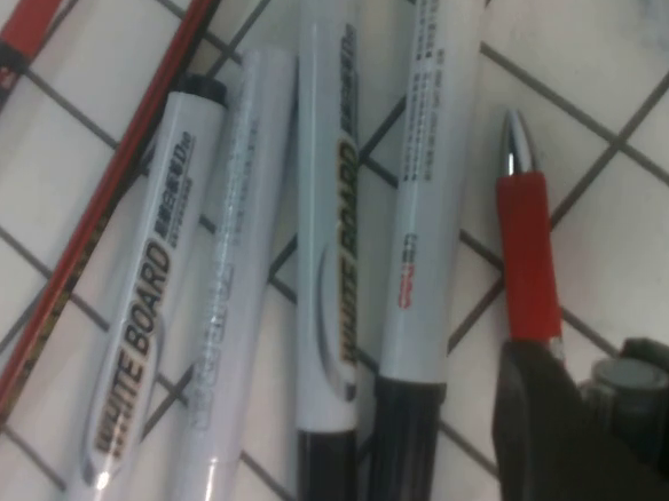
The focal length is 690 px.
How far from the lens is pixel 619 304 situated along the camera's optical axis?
0.166 m

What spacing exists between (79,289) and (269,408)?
6.3 cm

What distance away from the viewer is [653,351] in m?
0.108

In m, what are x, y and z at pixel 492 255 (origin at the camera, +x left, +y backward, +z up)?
(-0.039, -0.172, -0.001)

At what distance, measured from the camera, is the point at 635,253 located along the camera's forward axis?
166 millimetres

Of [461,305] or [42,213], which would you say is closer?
[461,305]

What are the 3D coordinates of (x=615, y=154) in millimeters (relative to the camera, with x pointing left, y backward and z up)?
(-67, -169, 23)

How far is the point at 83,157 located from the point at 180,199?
0.130ft

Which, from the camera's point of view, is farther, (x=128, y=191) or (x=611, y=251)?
(x=128, y=191)

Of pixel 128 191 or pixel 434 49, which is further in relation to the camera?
pixel 128 191

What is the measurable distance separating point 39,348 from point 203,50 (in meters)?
0.093

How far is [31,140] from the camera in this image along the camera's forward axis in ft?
0.646

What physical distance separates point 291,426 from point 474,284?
0.059 m

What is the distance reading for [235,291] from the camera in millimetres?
169

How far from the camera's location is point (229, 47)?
0.189 meters

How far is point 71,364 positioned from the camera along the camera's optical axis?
18.9cm

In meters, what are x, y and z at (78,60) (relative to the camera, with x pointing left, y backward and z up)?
(0.073, -0.197, 0.054)

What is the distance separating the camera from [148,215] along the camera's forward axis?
6.81 inches

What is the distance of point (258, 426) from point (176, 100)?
0.283ft

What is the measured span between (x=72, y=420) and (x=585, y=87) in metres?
0.158

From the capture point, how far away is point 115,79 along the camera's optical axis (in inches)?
7.65
